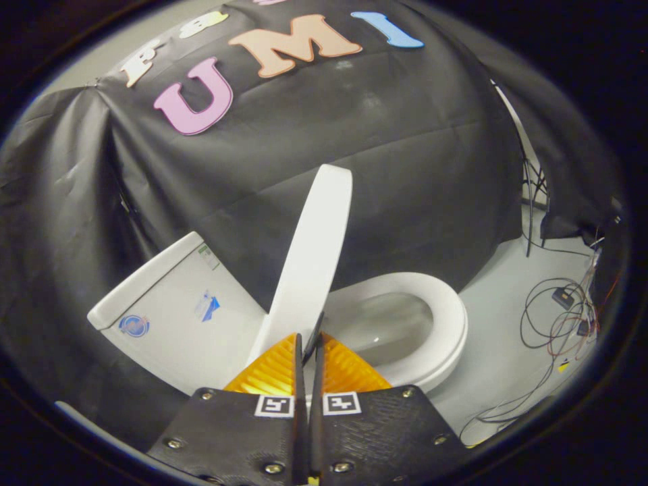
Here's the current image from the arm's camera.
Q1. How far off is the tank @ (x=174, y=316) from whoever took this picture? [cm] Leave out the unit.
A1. 29.0

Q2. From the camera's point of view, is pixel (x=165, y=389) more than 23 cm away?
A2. yep

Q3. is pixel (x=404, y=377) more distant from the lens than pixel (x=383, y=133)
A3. nope

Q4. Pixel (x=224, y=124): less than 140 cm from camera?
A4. yep

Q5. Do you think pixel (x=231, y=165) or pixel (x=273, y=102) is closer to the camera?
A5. pixel (x=273, y=102)

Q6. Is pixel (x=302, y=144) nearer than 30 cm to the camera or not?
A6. nope

